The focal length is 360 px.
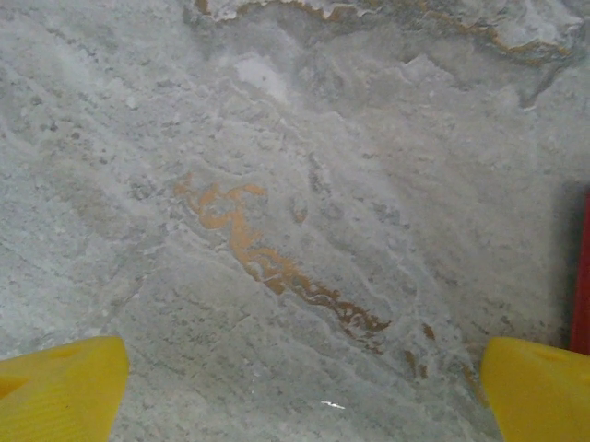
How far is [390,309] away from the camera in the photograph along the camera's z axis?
0.097 m

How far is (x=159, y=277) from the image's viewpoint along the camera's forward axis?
0.107 meters

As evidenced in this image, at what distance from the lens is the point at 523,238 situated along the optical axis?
0.297 feet

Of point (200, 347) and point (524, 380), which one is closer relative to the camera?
point (524, 380)

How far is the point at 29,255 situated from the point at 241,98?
0.280ft

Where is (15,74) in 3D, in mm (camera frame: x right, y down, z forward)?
(-90, -47, 113)

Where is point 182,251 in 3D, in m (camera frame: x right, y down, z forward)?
(-0.034, 0.009, 0.106)

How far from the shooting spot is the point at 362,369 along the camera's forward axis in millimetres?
98

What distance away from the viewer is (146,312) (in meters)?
0.109

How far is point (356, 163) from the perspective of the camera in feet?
0.317

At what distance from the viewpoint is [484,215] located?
9.2 centimetres

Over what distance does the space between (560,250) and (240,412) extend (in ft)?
0.317

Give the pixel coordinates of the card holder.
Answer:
(580, 276)

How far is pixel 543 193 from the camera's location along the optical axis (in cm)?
8.9

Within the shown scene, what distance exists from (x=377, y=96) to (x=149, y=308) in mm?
89

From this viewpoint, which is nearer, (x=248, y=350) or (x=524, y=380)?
(x=524, y=380)

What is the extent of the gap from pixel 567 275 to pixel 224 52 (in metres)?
0.108
